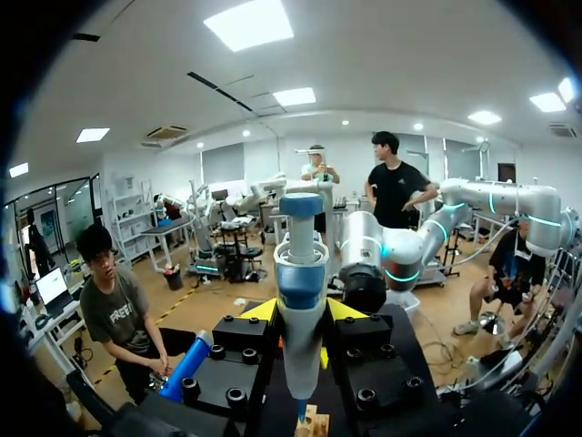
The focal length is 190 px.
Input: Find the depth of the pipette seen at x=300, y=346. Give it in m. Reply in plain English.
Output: From the lens, the pipette seen at x=300, y=346 is about 0.09m away.
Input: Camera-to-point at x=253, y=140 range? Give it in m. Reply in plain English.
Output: From the lens, the point at x=253, y=140 is about 5.11m away.
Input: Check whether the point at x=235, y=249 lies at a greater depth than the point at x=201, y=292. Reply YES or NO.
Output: YES.
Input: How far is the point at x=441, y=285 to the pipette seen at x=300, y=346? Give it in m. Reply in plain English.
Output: The segment joining the point at x=441, y=285 and the pipette seen at x=300, y=346 has a length of 2.57m.
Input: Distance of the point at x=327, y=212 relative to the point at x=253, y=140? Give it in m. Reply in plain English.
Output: The actual distance between the point at x=253, y=140 and the point at x=327, y=212 is close to 3.93m.
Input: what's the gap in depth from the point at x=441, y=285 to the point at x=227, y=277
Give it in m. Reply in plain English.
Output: How much farther the point at x=227, y=277 is than the point at x=441, y=285 from the camera: 0.72m.
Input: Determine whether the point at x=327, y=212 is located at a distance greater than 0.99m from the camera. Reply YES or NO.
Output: YES.
